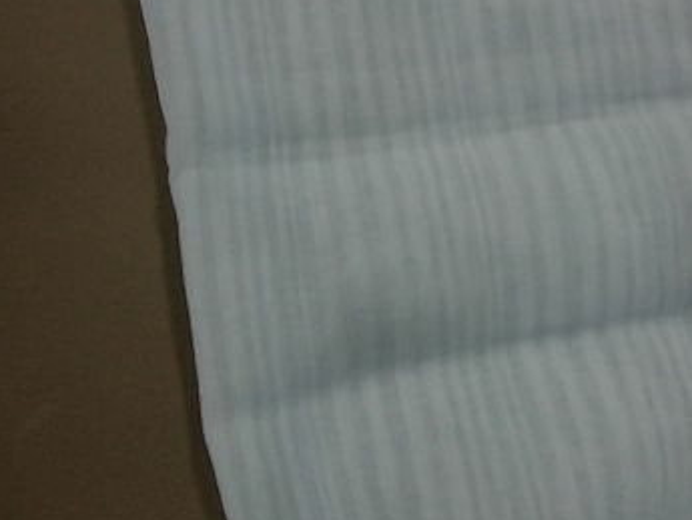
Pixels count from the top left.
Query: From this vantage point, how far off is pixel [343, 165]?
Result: 16.9 centimeters
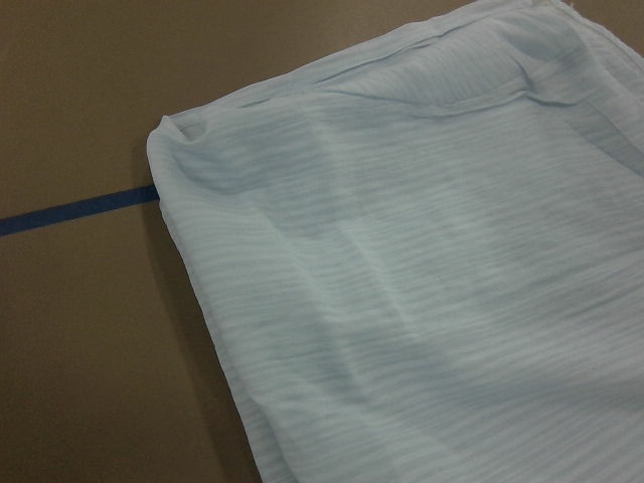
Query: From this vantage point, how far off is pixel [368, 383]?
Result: 23.6 centimeters
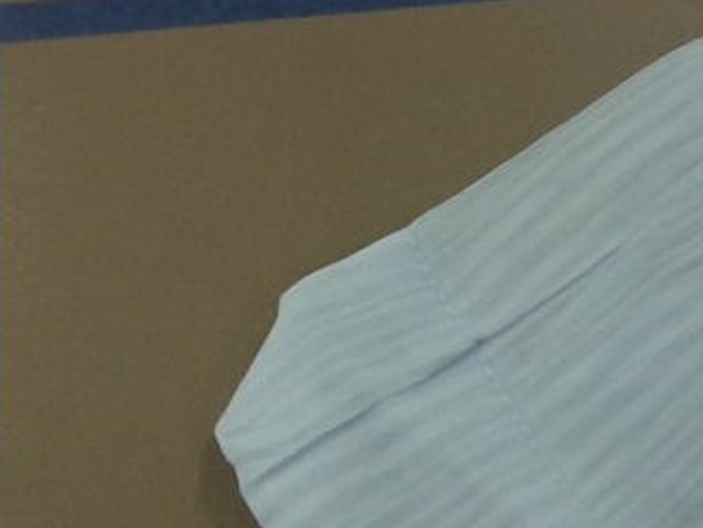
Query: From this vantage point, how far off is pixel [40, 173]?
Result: 20.6 centimeters
